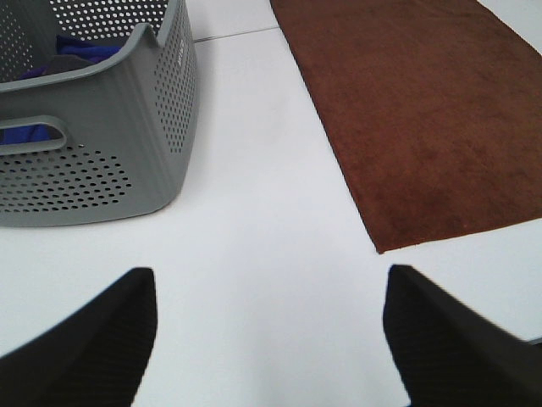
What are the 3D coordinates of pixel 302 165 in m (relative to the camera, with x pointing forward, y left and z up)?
(0.488, -0.039, 0.022)

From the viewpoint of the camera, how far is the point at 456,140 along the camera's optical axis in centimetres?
49.7

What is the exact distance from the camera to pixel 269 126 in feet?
1.76

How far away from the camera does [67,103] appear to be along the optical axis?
32.8 cm

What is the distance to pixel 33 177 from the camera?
0.39m

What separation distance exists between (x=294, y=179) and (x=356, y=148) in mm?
88

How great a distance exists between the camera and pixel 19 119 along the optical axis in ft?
1.09

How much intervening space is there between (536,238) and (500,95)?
0.723 ft

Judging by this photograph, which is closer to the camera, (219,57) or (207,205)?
(207,205)

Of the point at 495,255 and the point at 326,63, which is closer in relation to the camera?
the point at 495,255

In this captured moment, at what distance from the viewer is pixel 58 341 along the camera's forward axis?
79 mm

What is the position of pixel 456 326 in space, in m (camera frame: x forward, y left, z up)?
(0.085, -0.037, -0.028)

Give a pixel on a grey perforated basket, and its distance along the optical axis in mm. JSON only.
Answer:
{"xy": [102, 170], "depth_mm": 390}

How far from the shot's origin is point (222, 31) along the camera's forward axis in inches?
27.40

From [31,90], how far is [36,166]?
89 mm

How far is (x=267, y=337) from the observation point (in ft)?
1.18

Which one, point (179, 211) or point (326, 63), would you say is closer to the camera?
point (179, 211)

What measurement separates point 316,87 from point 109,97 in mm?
317
